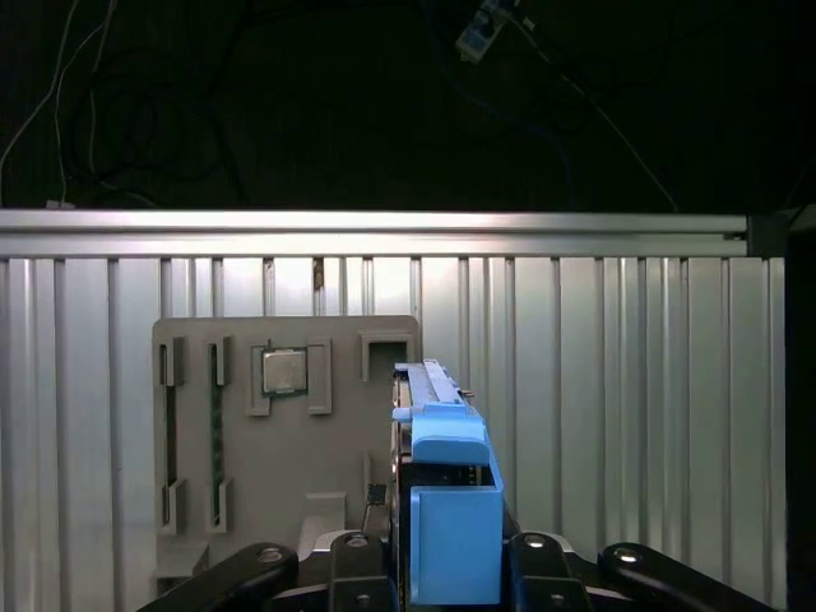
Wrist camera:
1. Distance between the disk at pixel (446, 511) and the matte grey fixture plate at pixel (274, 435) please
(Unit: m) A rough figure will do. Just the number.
0.32
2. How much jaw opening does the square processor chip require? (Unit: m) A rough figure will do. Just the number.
0.03
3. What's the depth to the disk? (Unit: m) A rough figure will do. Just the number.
0.11
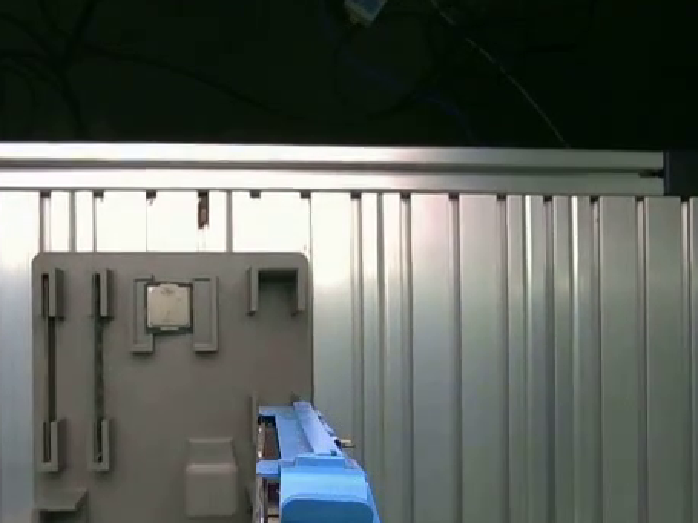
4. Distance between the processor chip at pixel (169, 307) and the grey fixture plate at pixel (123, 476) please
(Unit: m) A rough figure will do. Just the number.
0.13
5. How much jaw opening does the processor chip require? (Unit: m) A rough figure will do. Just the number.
0.03
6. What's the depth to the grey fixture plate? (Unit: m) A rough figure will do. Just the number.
0.45
